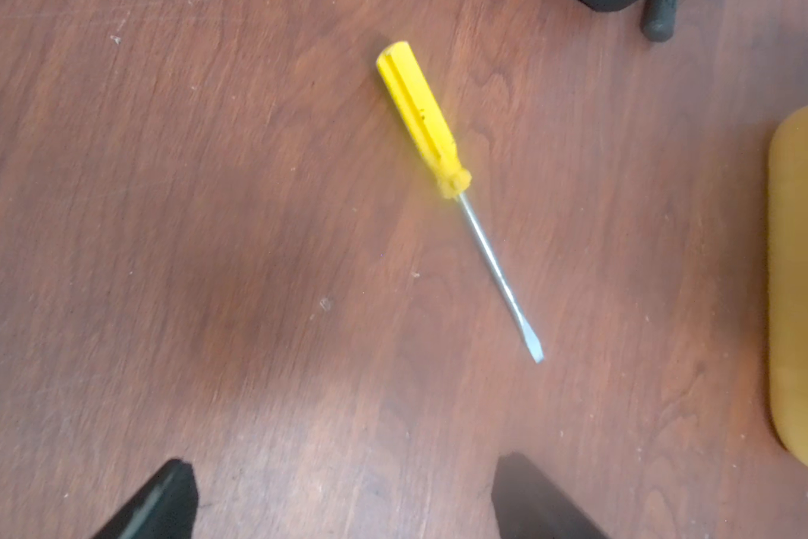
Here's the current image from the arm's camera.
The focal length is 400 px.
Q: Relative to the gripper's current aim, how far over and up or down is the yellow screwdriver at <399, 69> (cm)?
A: 2.2 cm right, then 7.1 cm up
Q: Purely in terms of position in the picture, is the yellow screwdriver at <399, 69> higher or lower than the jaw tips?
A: higher
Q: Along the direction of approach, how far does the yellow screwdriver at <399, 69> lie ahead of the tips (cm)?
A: approximately 12.8 cm
